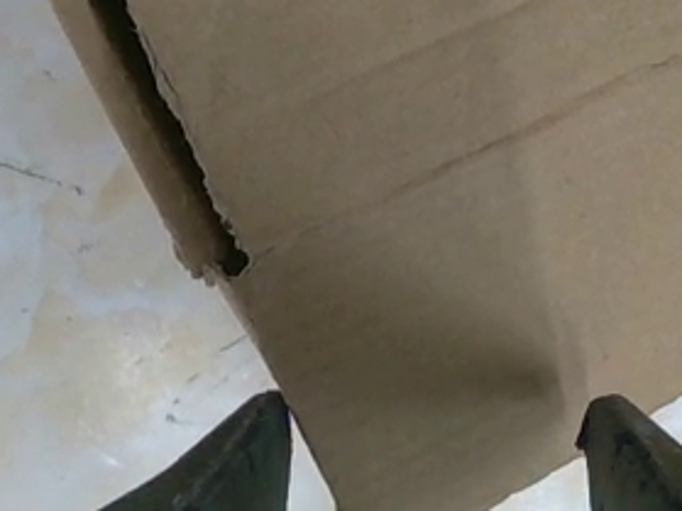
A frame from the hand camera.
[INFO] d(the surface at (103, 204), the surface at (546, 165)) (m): 0.092
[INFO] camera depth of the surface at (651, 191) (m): 0.155
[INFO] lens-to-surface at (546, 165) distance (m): 0.149
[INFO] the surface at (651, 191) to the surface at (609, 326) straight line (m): 0.024
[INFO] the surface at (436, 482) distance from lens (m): 0.155
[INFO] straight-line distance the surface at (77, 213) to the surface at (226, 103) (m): 0.073
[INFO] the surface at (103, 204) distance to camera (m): 0.196
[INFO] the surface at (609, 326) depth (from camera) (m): 0.157
